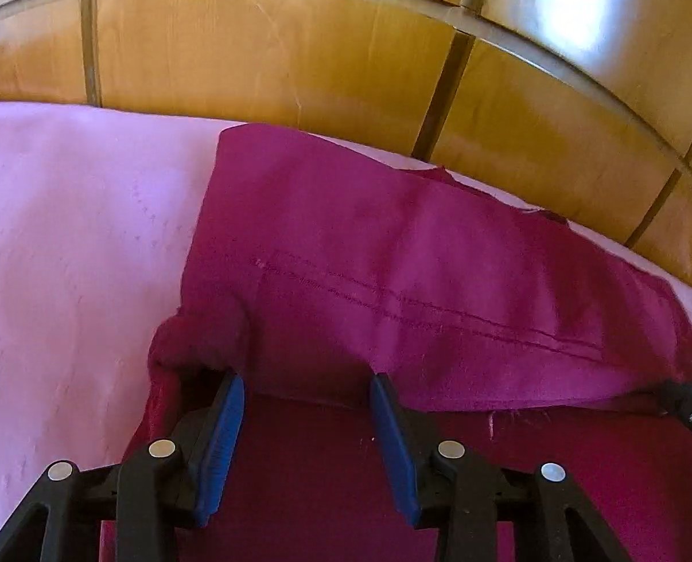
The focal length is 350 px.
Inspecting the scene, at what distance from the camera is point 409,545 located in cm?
9.1

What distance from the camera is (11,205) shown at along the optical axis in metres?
0.14

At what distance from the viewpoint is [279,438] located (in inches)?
4.30

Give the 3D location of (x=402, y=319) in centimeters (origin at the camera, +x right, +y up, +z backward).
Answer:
(2.1, -1.4, -12.8)

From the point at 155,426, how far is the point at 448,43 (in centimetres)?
36.8

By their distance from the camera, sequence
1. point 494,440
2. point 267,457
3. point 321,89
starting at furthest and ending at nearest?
point 321,89 > point 494,440 > point 267,457

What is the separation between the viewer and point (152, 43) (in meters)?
0.26

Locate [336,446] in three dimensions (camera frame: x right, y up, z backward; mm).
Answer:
(-2, -57, -112)

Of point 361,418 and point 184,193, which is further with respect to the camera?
point 184,193

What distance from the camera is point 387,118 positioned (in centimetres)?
33.6

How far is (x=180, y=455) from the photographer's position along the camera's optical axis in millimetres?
67

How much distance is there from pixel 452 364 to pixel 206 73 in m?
0.34

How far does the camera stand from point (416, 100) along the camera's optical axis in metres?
0.32

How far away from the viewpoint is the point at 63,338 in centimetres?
10.5

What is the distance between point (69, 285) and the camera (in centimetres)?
12.1

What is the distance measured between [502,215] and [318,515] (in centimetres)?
17.4

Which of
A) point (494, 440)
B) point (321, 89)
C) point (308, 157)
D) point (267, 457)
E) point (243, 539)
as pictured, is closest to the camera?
point (243, 539)

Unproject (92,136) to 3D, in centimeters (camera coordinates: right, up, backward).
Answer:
(-21.4, 12.9, -22.7)

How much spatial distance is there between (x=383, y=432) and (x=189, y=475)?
5.5cm

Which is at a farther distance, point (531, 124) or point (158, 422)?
point (531, 124)

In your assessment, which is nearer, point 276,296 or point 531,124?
point 276,296

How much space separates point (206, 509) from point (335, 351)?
2.74 inches

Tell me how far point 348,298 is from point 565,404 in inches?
4.76
